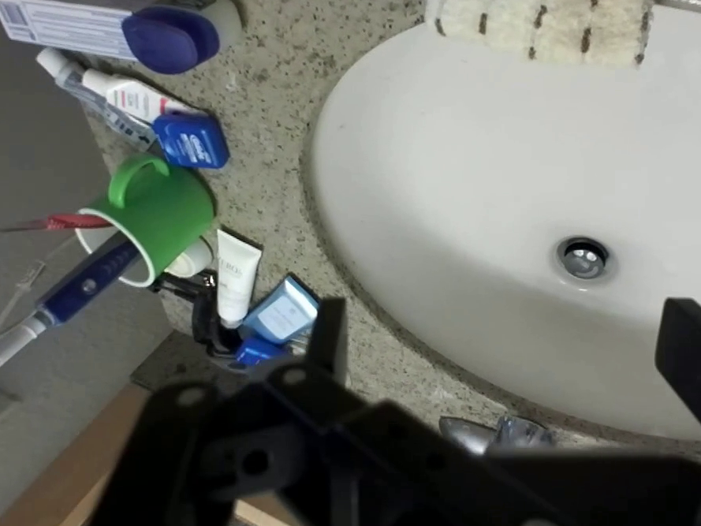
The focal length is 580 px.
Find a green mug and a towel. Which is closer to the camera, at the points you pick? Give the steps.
Green mug: pixel (154, 206), depth: about 46.9 cm
Towel: pixel (554, 14), depth: about 25.6 cm
Depths: 25.6 < 46.9
Closer: towel
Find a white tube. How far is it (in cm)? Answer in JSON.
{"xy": [239, 257], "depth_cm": 53.9}
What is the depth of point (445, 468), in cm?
8.4
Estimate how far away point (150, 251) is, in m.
0.457
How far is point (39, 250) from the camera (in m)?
0.879
